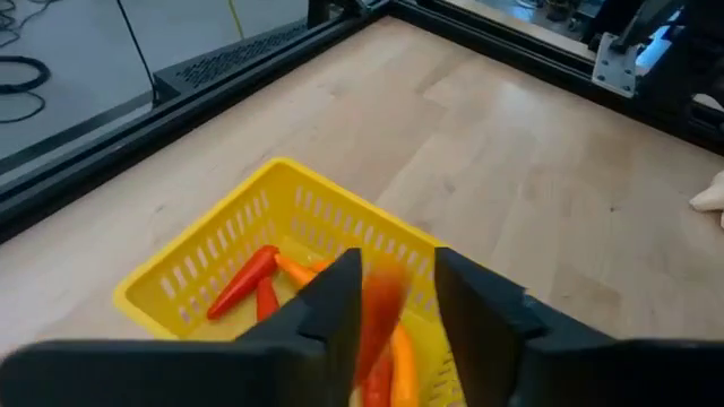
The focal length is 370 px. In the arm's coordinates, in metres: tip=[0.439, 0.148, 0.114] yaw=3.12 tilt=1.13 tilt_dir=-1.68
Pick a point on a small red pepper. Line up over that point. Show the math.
Small red pepper: at (260, 266)
Going straight down, the gripper lands at: (344, 394)
Offset right in the image ≈ -0.054 m
Offset up in the image ≈ 0.060 m
Image right, in the arm's axes = (cos(yaw), sin(yaw)) = (cos(3.12), sin(3.12)) = (-1.000, 0.022)
Image up, in the arm's axes = (-sin(yaw), cos(yaw)) = (-0.022, -1.000)
Move = offset right · image right + offset up · image up = -0.054 · (-1.000, 0.022) + 0.060 · (-0.022, -1.000) = (0.053, -0.061) m
Goal = tip + move = (0.439, 0.148) + (0.053, -0.061) = (0.492, 0.087) m
Distance to move = √(0.053² + (-0.061)²) = 0.081 m
Already lined up (within 0.02 m)? 0.081 ≥ 0.02, so no
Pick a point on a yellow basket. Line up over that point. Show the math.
Yellow basket: at (287, 209)
Going straight down, the gripper lands at: (344, 394)
Offset right in the image ≈ -0.044 m
Offset up in the image ≈ 0.094 m
Image right, in the arm's axes = (cos(yaw), sin(yaw)) = (cos(3.12), sin(3.12)) = (-1.000, 0.022)
Image up, in the arm's axes = (-sin(yaw), cos(yaw)) = (-0.022, -1.000)
Move = offset right · image right + offset up · image up = -0.044 · (-1.000, 0.022) + 0.094 · (-0.022, -1.000) = (0.042, -0.095) m
Goal = tip + move = (0.439, 0.148) + (0.042, -0.095) = (0.481, 0.053) m
Distance to move = √(0.042² + (-0.095)²) = 0.104 m
Already lined up (within 0.02 m)? 0.104 ≥ 0.02, so no
